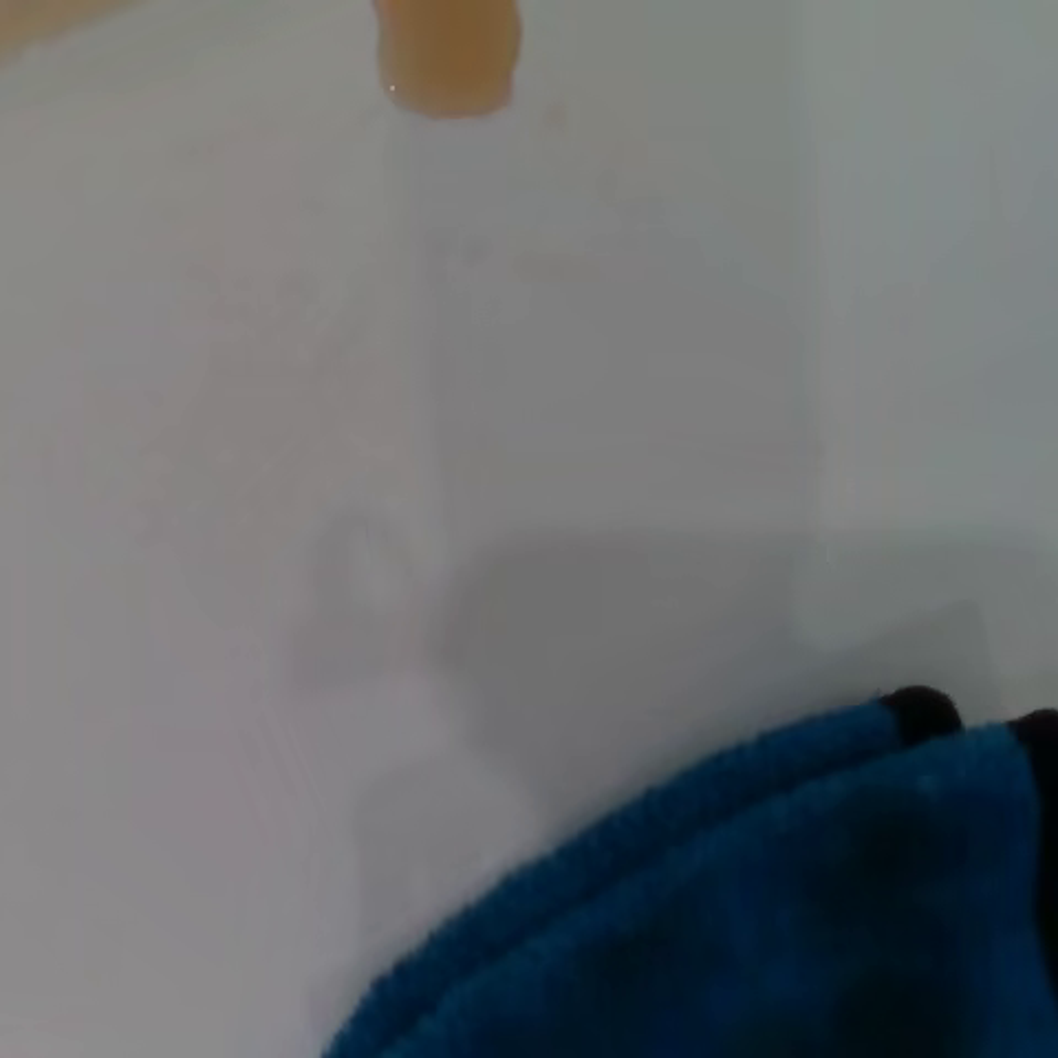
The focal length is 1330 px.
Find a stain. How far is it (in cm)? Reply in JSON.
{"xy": [446, 49], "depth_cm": 19.2}
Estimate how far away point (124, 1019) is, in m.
0.19
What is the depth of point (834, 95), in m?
0.21
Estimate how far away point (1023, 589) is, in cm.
21.4
